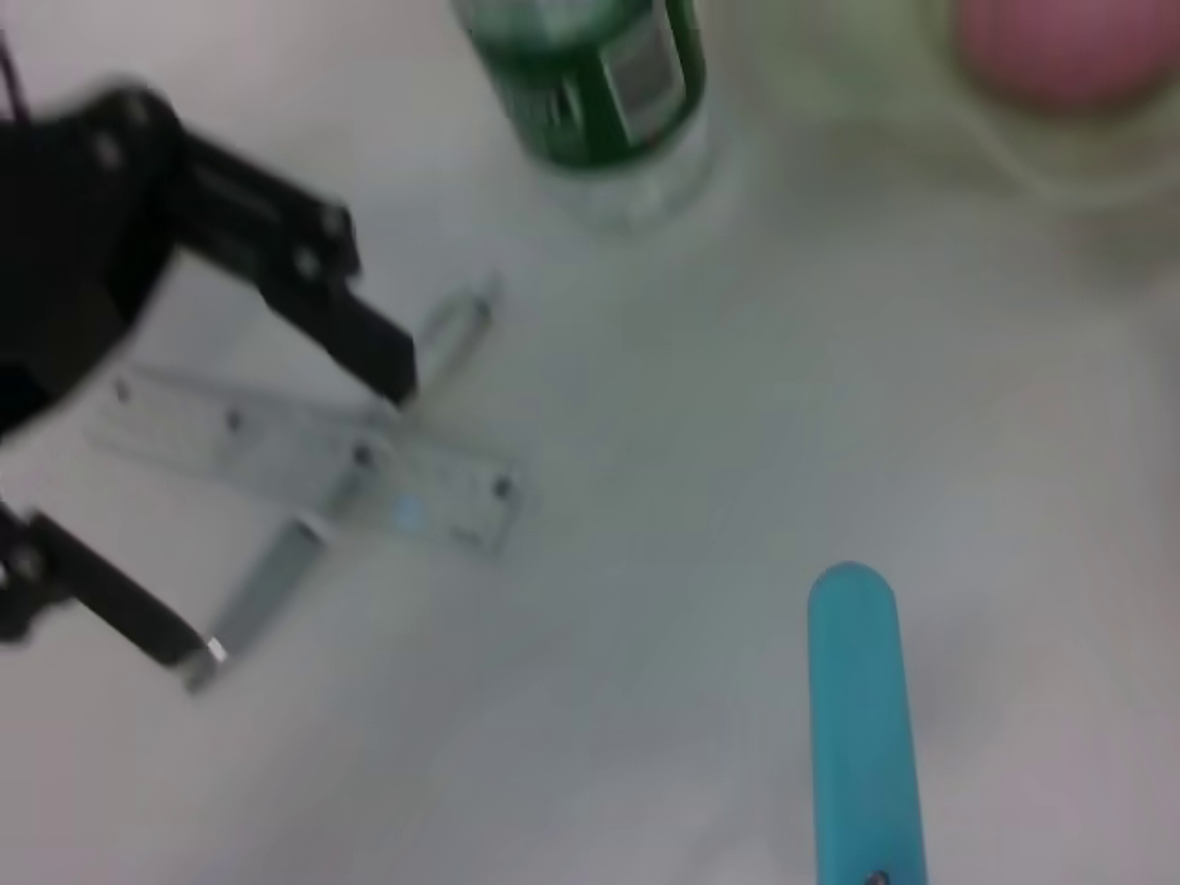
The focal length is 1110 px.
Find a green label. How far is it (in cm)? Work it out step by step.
Position in the image: (600, 100)
Opposite edges: (505, 108), (704, 67)
Size in pixels = √((704 - 505)² + (108 - 67)²) = 203 px
Real size ≈ 5.5 cm
Depth = focal length · real size / size in pixels = 1110 · 5.5 / 203 = 30.1 cm
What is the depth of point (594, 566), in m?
0.30
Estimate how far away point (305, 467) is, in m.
0.34
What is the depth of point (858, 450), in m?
0.30
